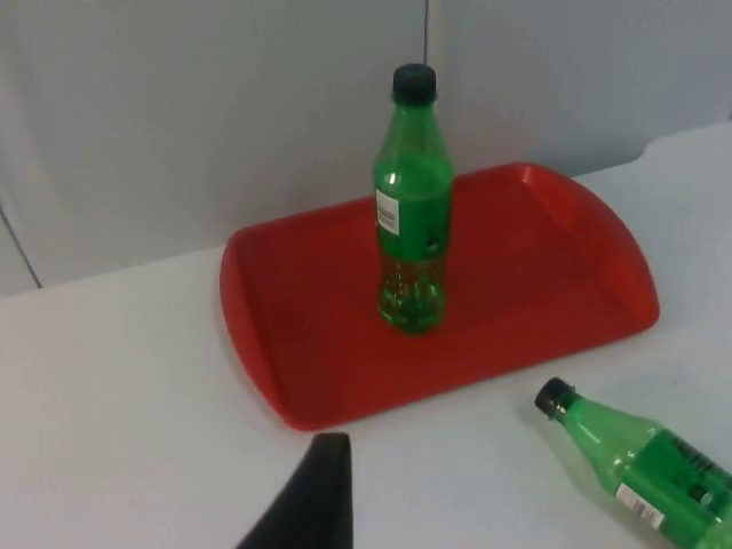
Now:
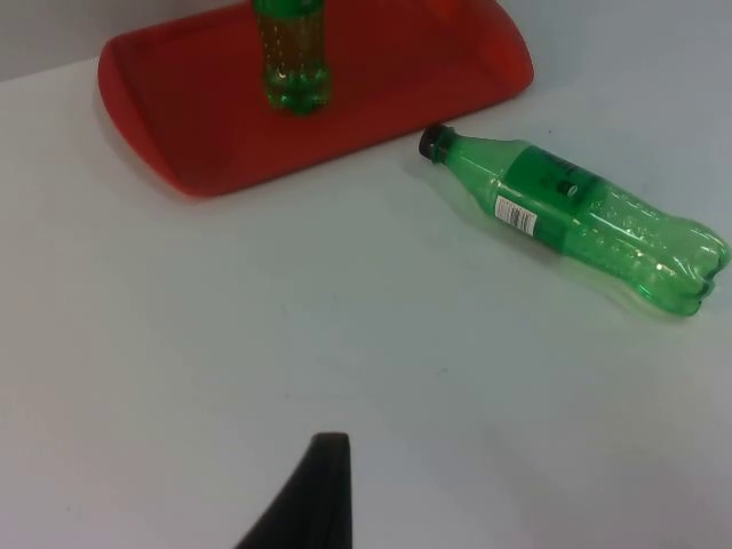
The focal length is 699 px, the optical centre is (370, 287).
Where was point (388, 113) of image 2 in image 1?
[502, 342]
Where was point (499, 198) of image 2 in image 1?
[623, 486]
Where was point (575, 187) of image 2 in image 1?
[709, 494]
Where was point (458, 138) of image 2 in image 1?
[579, 399]
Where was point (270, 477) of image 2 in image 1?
out of view
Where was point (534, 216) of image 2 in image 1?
[661, 516]
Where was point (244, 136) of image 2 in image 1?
[354, 356]
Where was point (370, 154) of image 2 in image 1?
[481, 390]
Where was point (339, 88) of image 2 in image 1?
[453, 305]
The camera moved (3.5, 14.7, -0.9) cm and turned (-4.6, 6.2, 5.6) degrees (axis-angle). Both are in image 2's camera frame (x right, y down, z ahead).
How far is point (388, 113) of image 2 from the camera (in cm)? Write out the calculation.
Same point in image 1: (502, 342)
Lens distortion: small
Corrected for the turn = (502, 342) rotated by (4.6, -6.2, -5.6) degrees = (427, 276)
Disparity in y = 276 - 113 = 163 px
Pixels from centre = 276 - 287 = -11 px
Depth = (focal length × move down - pixels from centre × move ahead) / disparity = (699 × 14.7 - (-11) × (-0.9)) / 163 = (10275.3 - 9.9) / 163 = 10265.4 / 163 = 63.0 cm
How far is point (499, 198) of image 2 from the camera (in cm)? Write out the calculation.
Same point in image 1: (623, 486)
Lens distortion: small
Corrected for the turn = (623, 486) rotated by (4.6, -6.2, -5.6) degrees = (551, 401)
Disparity in y = 401 - 198 = 203 px
Pixels from centre = 401 - 287 = 114 px
Depth = (focal length × move down - pixels from centre × move ahead) / disparity = (699 × 14.7 - 114 × (-0.9)) / 203 = (10275.3 - (-102.6)) / 203 = 10377.9 / 203 = 51.1 cm
